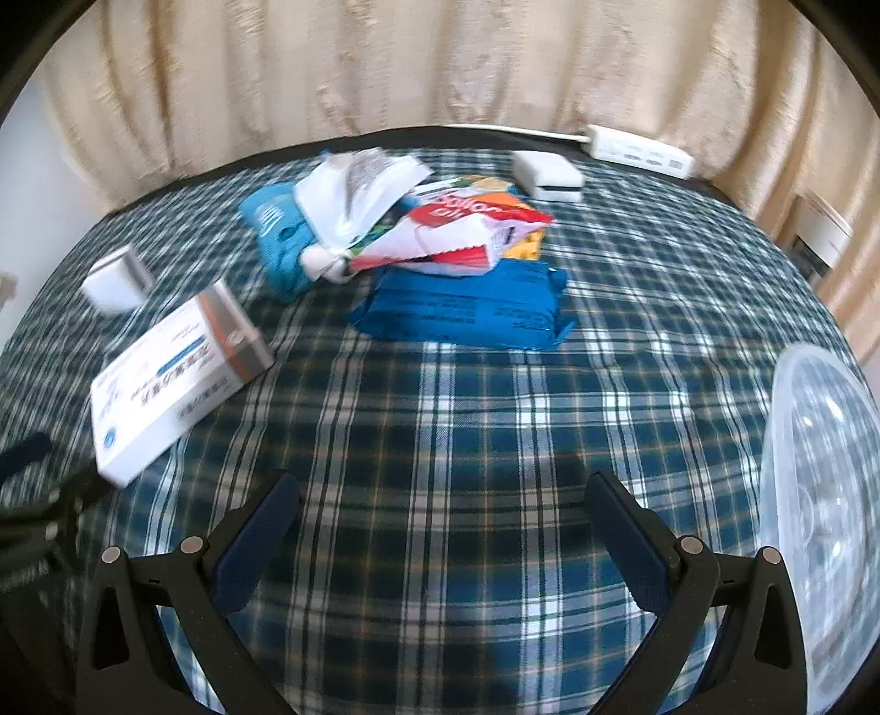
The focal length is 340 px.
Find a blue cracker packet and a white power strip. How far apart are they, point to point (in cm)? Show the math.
Blue cracker packet: pixel (509, 306), depth: about 13.8 cm
White power strip: pixel (609, 145), depth: about 33.3 cm
Offset across the image: about 33.7 cm
Depth offset = 33.3 - 13.8 = 19.5 cm
Straight-line distance = sqrt(offset across the image^2 + depth offset^2) = sqrt(33.7^2 + 19.5^2) = 38.9 cm
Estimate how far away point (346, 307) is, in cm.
16.9
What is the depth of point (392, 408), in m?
0.133
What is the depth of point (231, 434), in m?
0.123
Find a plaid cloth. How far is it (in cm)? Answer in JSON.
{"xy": [444, 574], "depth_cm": 9.7}
